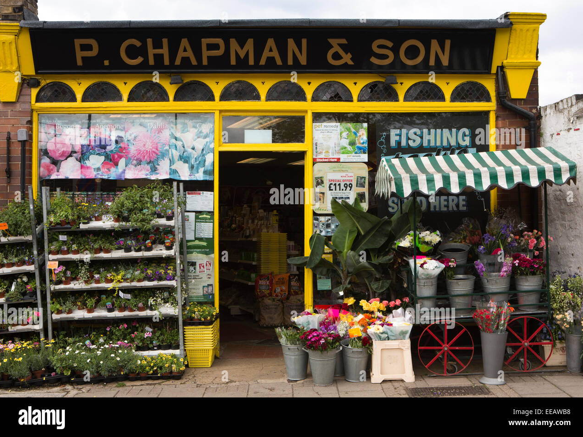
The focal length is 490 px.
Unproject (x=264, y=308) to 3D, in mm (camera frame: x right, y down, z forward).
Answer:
(-511, 1724, 9417)

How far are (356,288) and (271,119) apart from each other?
2.92 m

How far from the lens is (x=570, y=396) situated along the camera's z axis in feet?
18.3

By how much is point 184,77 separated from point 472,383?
5891 mm

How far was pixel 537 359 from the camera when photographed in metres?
6.84

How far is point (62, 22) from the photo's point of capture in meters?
7.09

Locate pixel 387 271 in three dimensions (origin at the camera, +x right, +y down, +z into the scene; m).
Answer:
(1.38, 0.76, 7.05)

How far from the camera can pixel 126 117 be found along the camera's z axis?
7.55m

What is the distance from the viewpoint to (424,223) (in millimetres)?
7648

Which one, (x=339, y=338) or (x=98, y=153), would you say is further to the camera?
(x=98, y=153)

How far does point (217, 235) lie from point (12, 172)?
3.20 m

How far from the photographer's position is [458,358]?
21.8ft

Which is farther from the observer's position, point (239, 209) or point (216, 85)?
point (239, 209)

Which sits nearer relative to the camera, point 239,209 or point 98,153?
point 98,153

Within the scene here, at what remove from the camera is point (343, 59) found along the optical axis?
7.41m

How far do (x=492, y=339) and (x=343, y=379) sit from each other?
191 cm

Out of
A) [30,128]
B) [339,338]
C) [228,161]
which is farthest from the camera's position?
[228,161]

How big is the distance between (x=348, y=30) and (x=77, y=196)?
4790 millimetres

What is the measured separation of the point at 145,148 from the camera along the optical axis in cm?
753

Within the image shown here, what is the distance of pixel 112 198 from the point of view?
749 cm

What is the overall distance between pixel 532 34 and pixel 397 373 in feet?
17.9

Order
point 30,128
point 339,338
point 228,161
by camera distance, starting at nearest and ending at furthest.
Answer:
point 339,338, point 30,128, point 228,161

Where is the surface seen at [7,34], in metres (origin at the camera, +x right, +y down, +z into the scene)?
(-4.18, -2.71, 7.26)
